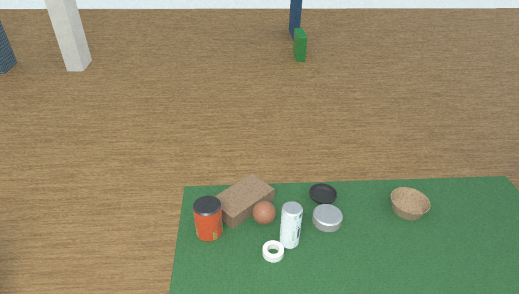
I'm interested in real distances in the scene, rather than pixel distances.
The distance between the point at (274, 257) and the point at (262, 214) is 12.6 centimeters.
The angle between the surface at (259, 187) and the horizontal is 0 degrees.
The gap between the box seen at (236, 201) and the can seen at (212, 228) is 1.6 centimeters.
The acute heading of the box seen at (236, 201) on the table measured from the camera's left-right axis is 45 degrees.
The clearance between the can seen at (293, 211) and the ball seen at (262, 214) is 4.2 centimeters.
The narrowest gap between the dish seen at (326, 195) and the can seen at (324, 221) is 1.5 centimeters.
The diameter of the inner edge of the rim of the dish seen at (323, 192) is 8.0 centimeters.
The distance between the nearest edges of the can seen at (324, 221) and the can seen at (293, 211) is 6.7 centimeters.
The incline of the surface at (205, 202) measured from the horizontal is 0 degrees.
